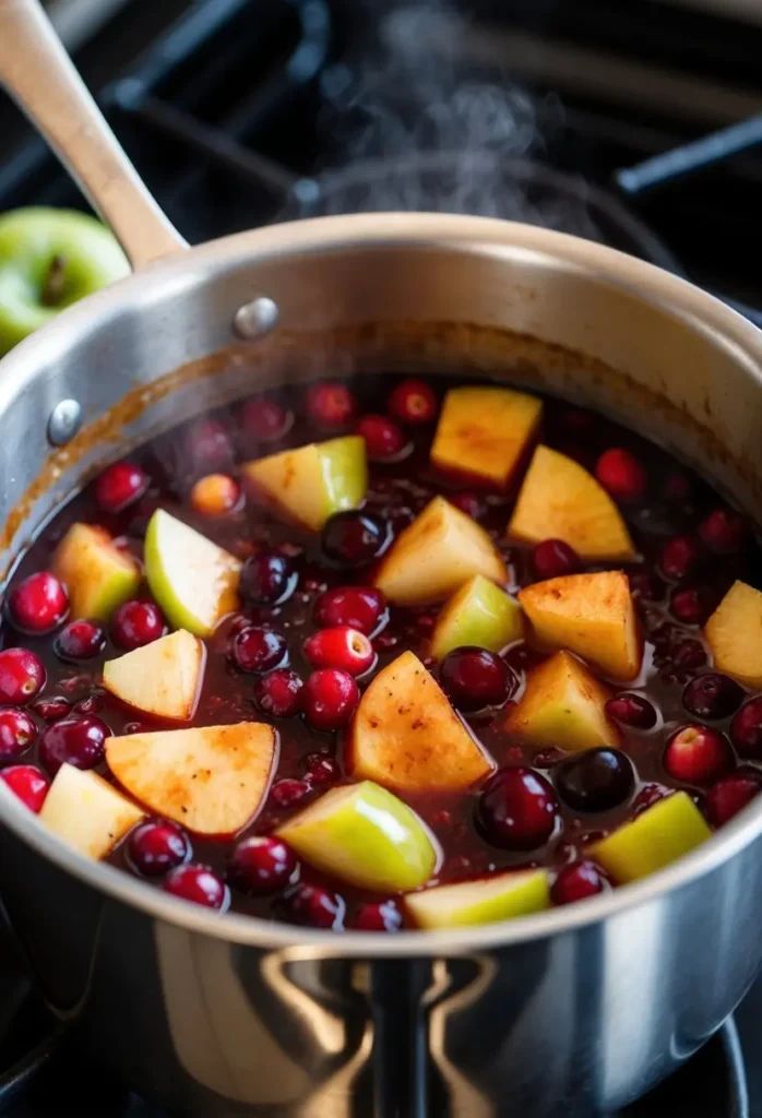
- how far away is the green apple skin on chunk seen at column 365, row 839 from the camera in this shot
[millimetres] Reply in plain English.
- The range from the camera to the green apple skin on chunk seen at column 365, row 839 is 442 millimetres.
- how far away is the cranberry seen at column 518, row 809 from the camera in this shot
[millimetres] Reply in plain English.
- The range from the camera to the cranberry seen at column 518, row 809 is 455 millimetres.
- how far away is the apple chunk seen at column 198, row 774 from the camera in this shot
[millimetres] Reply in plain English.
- The range from the camera to the apple chunk seen at column 198, row 774 is 471 millimetres.
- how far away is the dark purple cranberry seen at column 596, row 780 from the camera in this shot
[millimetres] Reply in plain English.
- The range from the camera to the dark purple cranberry seen at column 596, row 780 is 462 millimetres.
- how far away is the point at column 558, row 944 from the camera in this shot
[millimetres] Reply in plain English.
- The range from the camera to the point at column 558, row 944 is 376 millimetres.
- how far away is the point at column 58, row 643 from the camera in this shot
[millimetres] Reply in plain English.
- The range from the camera to the point at column 58, row 643 is 511 millimetres.
